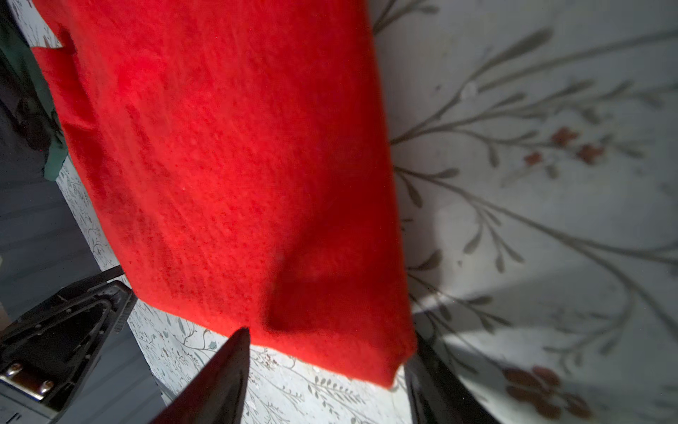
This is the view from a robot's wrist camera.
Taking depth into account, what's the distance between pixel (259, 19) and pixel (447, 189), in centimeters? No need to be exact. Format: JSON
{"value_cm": 7}
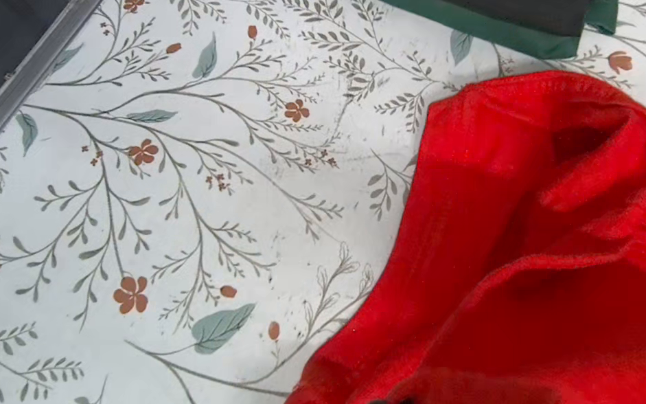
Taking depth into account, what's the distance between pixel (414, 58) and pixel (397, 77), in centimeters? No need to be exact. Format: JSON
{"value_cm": 2}
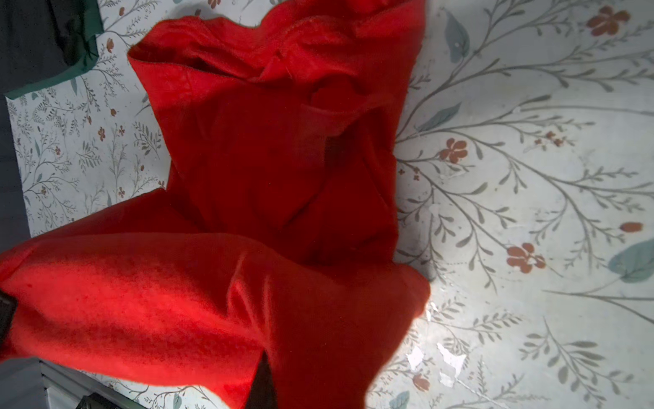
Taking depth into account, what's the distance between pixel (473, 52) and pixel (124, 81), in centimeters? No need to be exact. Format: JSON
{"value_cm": 36}
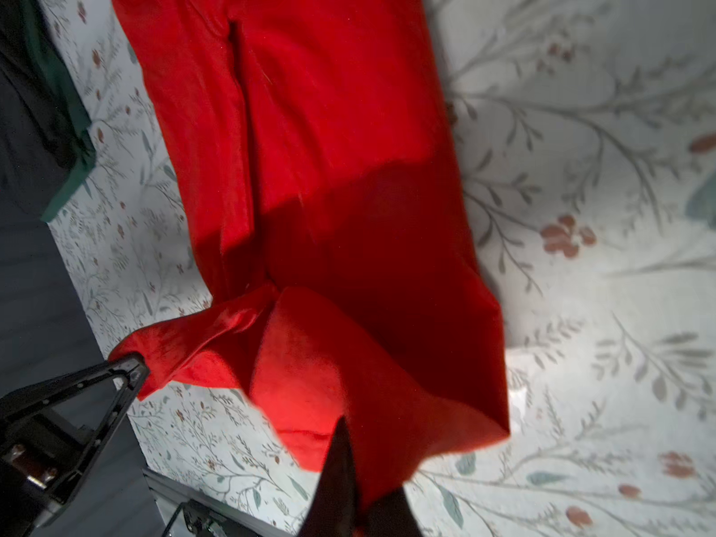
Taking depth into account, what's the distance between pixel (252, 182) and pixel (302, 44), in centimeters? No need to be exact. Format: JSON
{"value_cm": 9}
